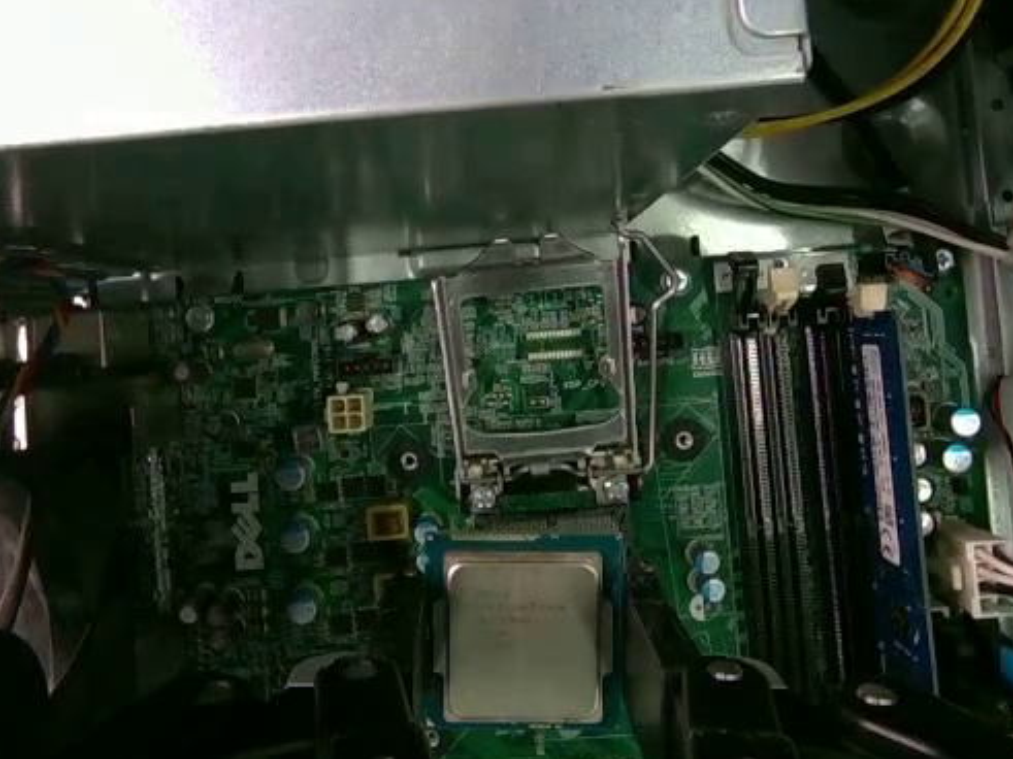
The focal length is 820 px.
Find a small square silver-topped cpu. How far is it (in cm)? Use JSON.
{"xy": [527, 663], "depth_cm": 14.9}
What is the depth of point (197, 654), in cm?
22.4
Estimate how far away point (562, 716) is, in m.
0.150
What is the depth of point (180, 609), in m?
0.223
